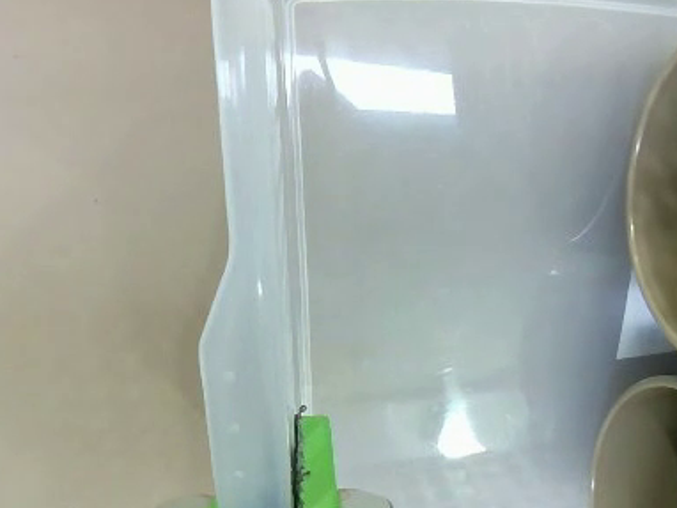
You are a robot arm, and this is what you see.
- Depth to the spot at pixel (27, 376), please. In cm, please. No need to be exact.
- Estimated at 21 cm.
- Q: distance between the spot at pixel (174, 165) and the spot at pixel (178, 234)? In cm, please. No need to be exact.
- 2 cm
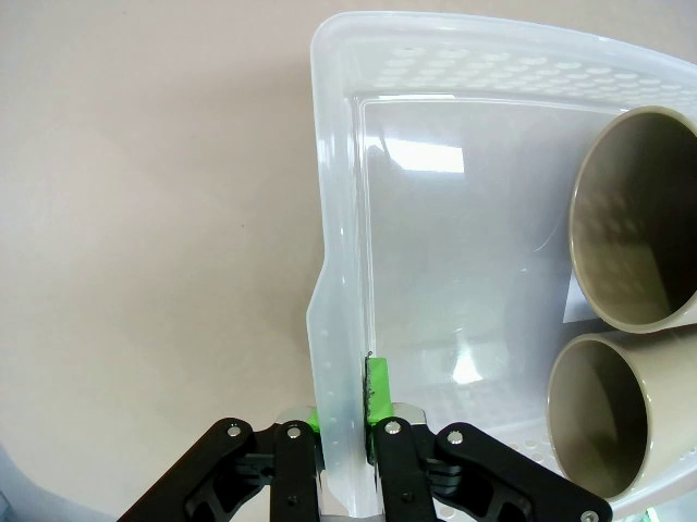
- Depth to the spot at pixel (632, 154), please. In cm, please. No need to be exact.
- Estimated at 13 cm.
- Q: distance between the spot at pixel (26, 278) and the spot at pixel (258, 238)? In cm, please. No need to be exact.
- 20 cm
